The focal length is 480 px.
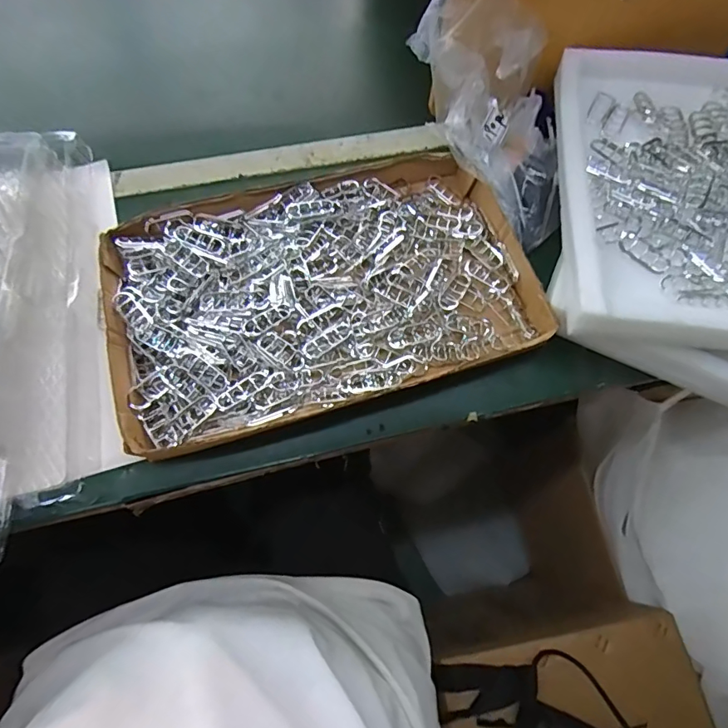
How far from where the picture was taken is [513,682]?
0.565 meters

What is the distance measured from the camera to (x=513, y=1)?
1.534 ft

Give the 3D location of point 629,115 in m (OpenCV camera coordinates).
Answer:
(0.295, -0.276, 0.519)

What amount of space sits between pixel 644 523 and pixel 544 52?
0.803 m

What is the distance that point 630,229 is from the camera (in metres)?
0.462

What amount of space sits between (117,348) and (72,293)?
9.8 cm

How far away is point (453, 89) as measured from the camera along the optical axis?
1.704 ft

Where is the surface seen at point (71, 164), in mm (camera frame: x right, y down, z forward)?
(-332, -227, 538)

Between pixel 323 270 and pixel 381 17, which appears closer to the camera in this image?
pixel 323 270

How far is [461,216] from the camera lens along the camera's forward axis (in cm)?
54.1

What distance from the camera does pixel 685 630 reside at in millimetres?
763

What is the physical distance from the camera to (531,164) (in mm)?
540

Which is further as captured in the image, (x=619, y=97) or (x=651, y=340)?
(x=619, y=97)

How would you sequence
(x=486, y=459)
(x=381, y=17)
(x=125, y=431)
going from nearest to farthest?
(x=125, y=431) < (x=381, y=17) < (x=486, y=459)

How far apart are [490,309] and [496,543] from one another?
72.8 cm

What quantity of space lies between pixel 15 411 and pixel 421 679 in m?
0.469

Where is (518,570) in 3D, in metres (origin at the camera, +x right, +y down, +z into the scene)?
(0.341, 0.456, 1.058)

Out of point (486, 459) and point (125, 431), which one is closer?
point (125, 431)

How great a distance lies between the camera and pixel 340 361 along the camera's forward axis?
470 millimetres

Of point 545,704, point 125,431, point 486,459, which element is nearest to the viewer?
point 125,431

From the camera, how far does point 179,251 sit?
49.6 cm

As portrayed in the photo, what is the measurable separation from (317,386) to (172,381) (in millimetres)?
137

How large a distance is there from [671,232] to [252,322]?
422 mm
